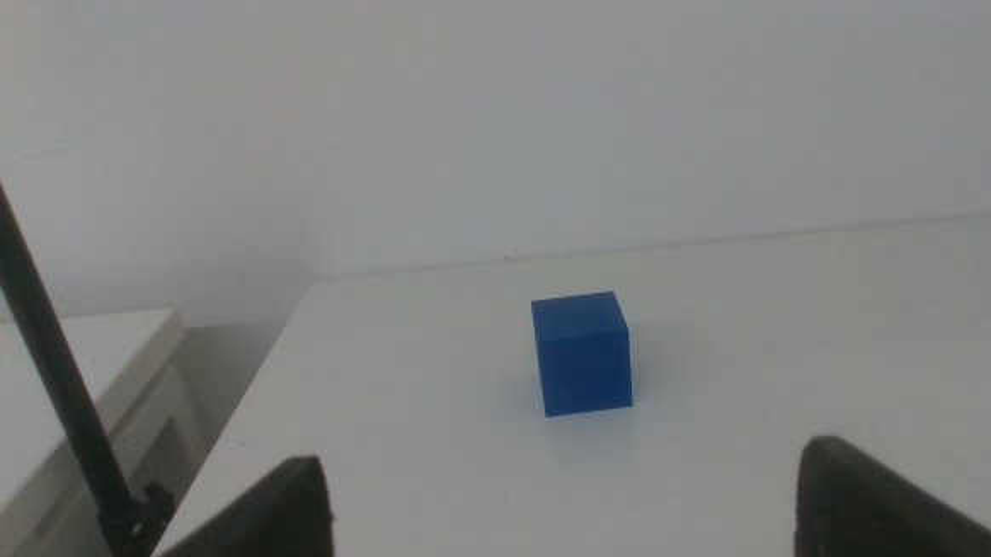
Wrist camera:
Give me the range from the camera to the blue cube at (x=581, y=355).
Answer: approximately 419 mm
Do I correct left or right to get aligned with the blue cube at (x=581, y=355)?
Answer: right
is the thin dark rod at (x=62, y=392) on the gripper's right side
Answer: nope
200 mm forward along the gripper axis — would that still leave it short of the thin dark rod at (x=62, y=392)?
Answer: yep
